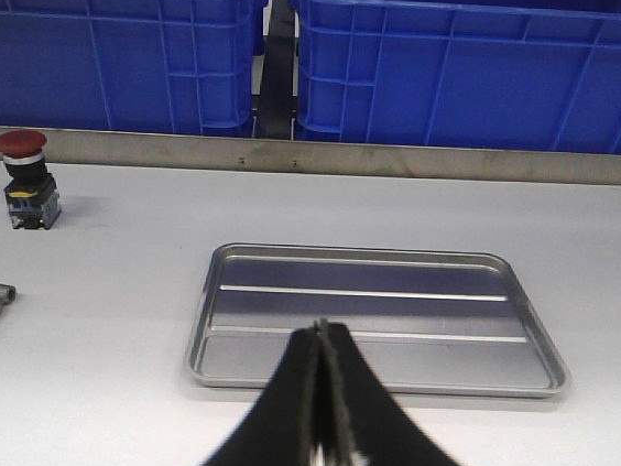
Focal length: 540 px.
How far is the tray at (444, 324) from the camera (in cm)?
37.0
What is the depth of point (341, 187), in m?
0.56
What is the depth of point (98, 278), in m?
0.41
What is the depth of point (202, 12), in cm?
48.9
